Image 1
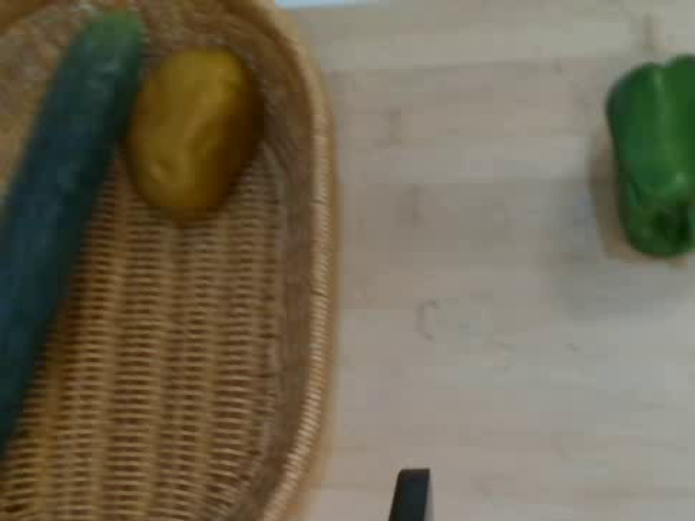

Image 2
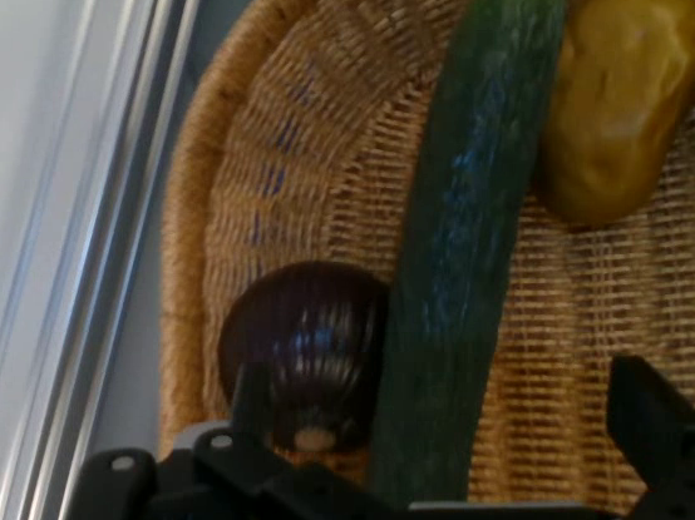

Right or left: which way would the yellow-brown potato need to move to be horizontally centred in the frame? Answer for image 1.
Right.
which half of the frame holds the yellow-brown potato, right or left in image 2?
Right.
